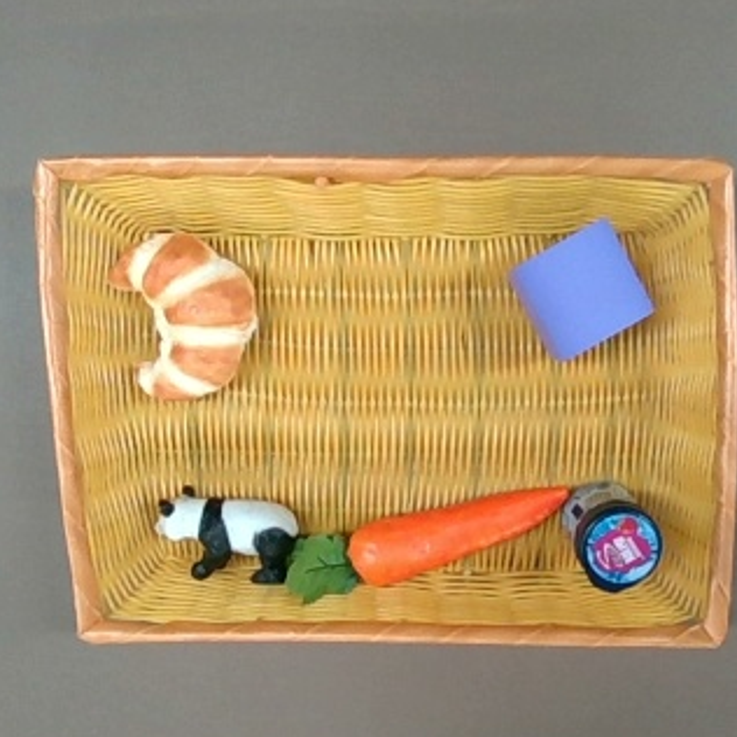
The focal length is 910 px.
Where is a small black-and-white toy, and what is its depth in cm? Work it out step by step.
Location: (232, 525)
Opposite edges: (158, 526), (291, 550)
Apparent size = sqrt((291 - 158)^2 + (550 - 526)^2) = 135 px
Physical size ≈ 8.6 cm
Distance = focal length * physical size / apparent size = 910 * 8.6 / 135 = 58.0 cm
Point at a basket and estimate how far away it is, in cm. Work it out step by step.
Location: (397, 385)
Opposite edges: (52, 401), (735, 401)
Apparent size = 735 - 52 = 683 px
Physical size ≈ 39.8 cm
Distance = focal length * physical size / apparent size = 910 * 39.8 / 683 = 53.0 cm
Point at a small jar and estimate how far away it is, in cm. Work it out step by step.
Location: (616, 537)
Opposite edges: (577, 551), (650, 515)
Apparent size = sqrt((650 - 577)^2 + (551 - 515)^2) = 81 px
Physical size ≈ 4.6 cm
Distance = focal length * physical size / apparent size = 910 * 4.6 / 81 = 51.7 cm
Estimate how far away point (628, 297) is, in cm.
50.2
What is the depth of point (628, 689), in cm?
61.2
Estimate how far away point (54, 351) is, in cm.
52.6
